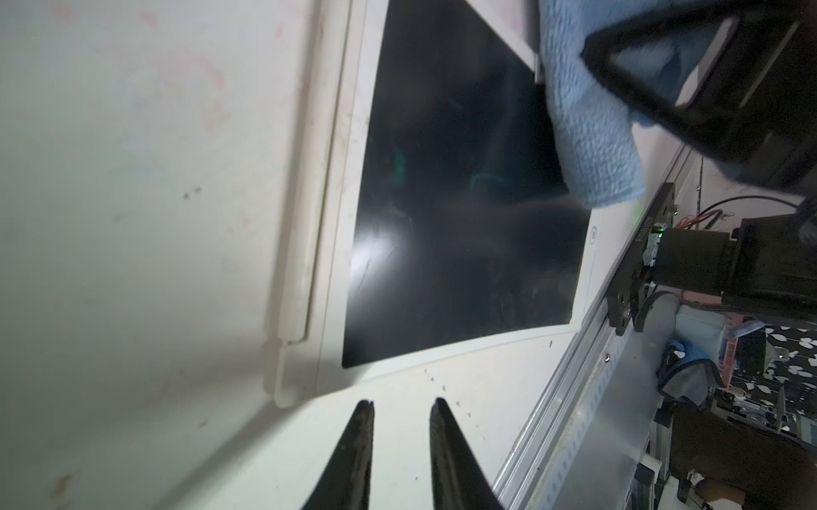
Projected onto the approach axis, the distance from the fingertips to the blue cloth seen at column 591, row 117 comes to 10.0 cm.
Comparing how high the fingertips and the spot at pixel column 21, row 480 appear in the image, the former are higher.
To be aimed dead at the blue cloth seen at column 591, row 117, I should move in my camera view up.
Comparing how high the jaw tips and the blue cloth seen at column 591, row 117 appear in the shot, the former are lower.
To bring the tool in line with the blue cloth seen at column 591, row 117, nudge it right.
